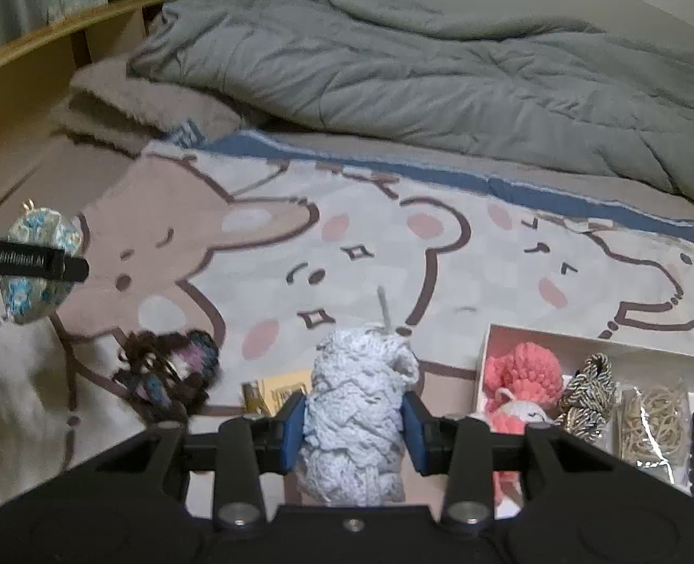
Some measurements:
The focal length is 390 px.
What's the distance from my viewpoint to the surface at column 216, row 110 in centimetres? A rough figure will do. 67
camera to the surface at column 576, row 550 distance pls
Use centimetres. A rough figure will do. 4
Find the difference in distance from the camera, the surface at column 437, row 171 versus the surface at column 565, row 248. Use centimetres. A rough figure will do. 12
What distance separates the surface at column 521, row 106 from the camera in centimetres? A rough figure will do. 61
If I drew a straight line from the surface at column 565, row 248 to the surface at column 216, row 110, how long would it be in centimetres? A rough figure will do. 64
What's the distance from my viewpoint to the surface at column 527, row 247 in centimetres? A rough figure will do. 44
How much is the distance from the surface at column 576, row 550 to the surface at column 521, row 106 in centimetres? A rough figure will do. 73
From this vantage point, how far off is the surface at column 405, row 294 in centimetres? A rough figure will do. 39
